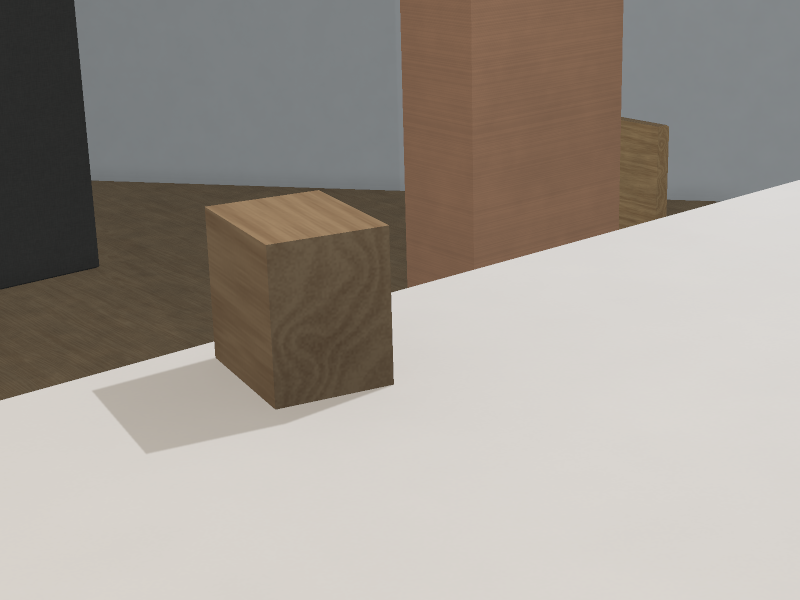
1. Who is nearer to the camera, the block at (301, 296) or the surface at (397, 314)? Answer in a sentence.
That's the block at (301, 296).
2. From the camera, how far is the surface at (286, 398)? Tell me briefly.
Looks like 31.7 cm.
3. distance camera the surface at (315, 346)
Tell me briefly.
31.7 cm.
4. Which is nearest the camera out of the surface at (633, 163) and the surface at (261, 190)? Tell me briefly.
Looks like the surface at (633, 163).
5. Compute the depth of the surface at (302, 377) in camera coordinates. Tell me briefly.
Somewhere near 31.8 cm.
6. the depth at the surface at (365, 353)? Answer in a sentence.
It's 32.4 cm away.
